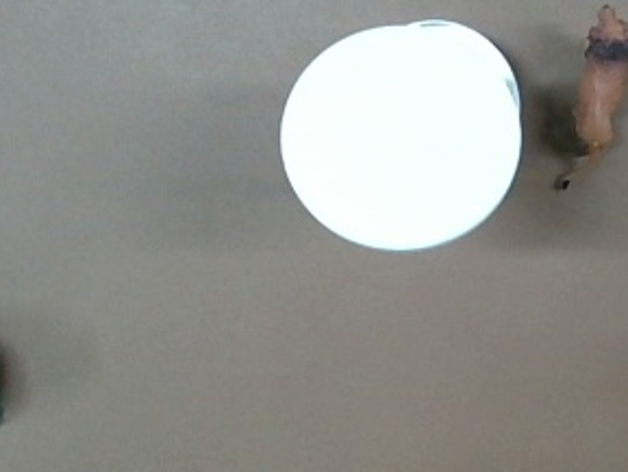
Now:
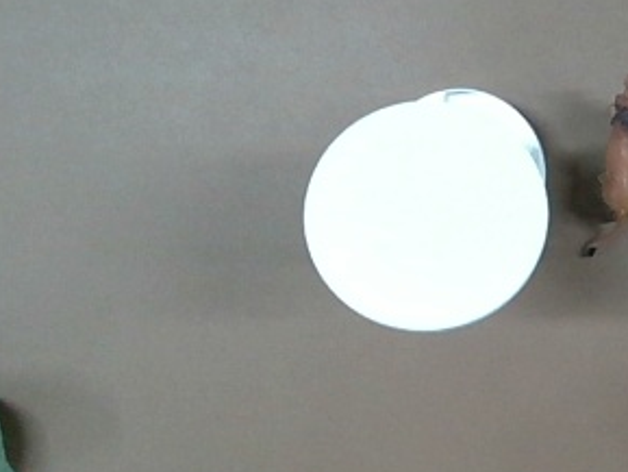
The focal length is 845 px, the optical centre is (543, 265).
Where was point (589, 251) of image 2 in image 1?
[563, 184]
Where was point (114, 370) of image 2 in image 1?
[92, 302]
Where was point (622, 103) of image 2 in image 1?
[596, 35]
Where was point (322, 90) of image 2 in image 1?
[297, 21]
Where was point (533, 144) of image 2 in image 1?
[508, 76]
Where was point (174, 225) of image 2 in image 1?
[150, 156]
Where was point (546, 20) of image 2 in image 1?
out of view
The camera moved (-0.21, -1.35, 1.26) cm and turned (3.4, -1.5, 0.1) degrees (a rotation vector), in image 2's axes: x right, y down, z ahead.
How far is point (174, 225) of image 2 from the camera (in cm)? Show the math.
Match in image 1: (150, 156)
Lens distortion: small
With the camera's turn undone = (150, 156) rotated by (-3.4, 1.5, -0.1) degrees = (179, 208)
Parallax in y = 208 − 225 = -17 px
Pixels from centre = 208 − 265 = -57 px
Depth = (focal length × move down − pixels from centre × move ahead) ÷ parallax = (845 × (-1.35) − (-57) × 1.26) ÷ (-17) = (-1140.75 − (-71.82)) ÷ (-17) = -1068.93 ÷ (-17) = 62.9 cm
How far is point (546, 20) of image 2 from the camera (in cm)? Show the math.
Match in image 1: out of view, so can't triangulate
Depth by eye ≈ 60.3 cm
